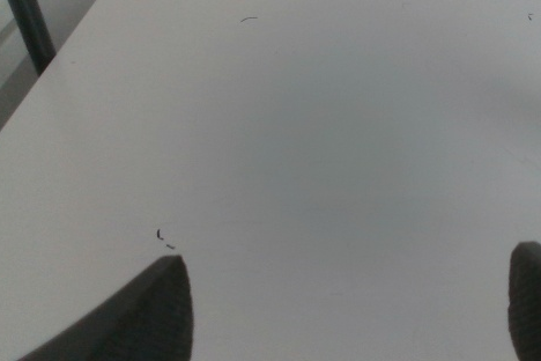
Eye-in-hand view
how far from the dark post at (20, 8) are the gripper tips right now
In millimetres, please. I'd put it at 369mm.
